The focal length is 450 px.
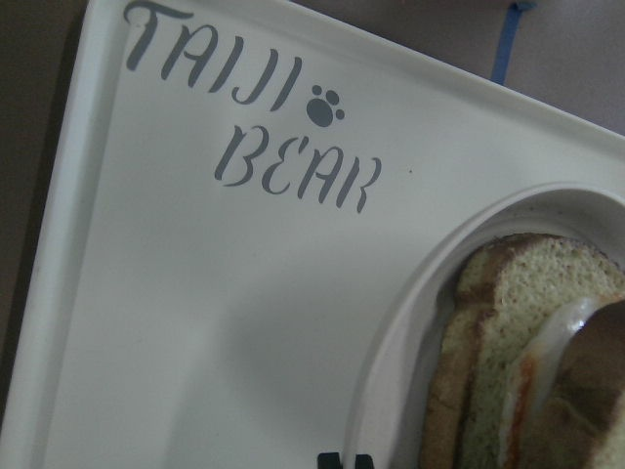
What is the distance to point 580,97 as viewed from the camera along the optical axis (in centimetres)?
29.0

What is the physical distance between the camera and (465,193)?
255 millimetres

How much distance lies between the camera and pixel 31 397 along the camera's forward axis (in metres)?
0.18

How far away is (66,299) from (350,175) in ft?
0.46

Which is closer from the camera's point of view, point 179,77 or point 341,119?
point 179,77

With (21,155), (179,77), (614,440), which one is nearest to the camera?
(614,440)

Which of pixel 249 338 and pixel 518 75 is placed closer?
pixel 249 338

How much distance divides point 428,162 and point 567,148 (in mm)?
106

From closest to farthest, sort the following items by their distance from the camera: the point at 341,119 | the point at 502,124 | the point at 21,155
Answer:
the point at 21,155
the point at 341,119
the point at 502,124

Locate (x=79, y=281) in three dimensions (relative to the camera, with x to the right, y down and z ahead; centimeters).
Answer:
(-9.6, 1.8, 18.6)

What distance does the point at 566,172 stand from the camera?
285 mm

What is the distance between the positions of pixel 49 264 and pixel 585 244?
0.712 ft

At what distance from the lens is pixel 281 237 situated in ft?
0.71

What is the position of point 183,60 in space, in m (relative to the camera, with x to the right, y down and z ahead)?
(-0.057, -0.078, 0.199)

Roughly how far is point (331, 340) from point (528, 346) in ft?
0.32

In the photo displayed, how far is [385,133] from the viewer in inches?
9.31

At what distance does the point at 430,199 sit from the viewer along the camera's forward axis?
0.25m

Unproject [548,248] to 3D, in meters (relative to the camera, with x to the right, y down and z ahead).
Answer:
(0.092, 0.004, 0.177)

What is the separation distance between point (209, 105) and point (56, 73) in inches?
2.41

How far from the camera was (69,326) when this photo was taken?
0.607ft

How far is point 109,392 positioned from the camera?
0.19 meters

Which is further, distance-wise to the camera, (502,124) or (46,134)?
(502,124)

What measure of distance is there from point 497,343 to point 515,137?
0.509 feet
